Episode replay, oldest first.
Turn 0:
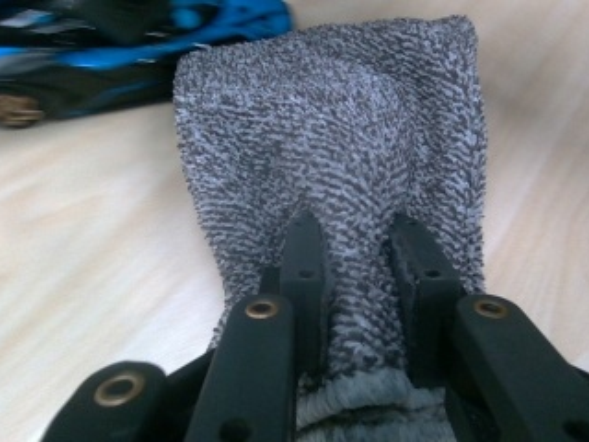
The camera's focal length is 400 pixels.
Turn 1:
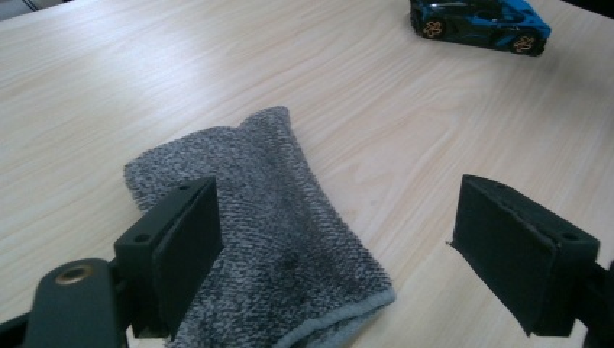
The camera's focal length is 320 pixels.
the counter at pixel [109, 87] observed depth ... 24.8 centimetres
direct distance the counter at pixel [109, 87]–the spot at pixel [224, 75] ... 9.0 centimetres
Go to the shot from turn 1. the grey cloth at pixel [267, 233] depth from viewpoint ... 14.1 centimetres
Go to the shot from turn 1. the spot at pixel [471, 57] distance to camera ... 30.5 centimetres
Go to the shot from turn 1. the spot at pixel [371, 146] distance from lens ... 22.8 centimetres
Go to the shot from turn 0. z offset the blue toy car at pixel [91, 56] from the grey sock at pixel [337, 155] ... 6.4 centimetres
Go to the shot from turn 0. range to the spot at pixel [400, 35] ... 10.2 centimetres
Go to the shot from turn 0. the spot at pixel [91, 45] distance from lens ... 15.5 centimetres
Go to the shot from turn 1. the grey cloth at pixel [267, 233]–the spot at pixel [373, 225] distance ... 7.7 centimetres
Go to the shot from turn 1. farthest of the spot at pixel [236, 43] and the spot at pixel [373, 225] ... the spot at pixel [236, 43]
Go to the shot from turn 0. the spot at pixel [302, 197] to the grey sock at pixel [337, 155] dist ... 1.3 centimetres
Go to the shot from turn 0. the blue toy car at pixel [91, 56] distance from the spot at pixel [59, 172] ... 4.6 centimetres
